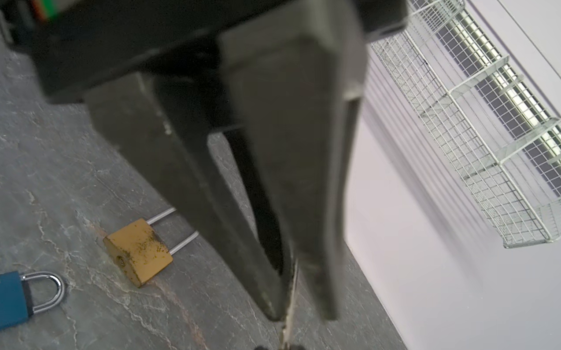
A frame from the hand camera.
Can you tell if the spot at (424, 231) is more than 900 mm away from the camera?
Answer: Nope.
How far does the brass padlock at (140, 251) lie from the point of view of this shot?
Answer: Roughly 295 mm.
Can you tell me whether the spot at (541, 325) or the spot at (20, 18) is closer to the camera?
Answer: The spot at (20, 18).
distance camera the spot at (89, 302)
Answer: Roughly 254 mm.
How far does the camera sit from the spot at (5, 310)?
Answer: Roughly 204 mm.
From where the camera stands, is the spot at (48, 316) or the spot at (469, 112) closer?
Answer: The spot at (48, 316).
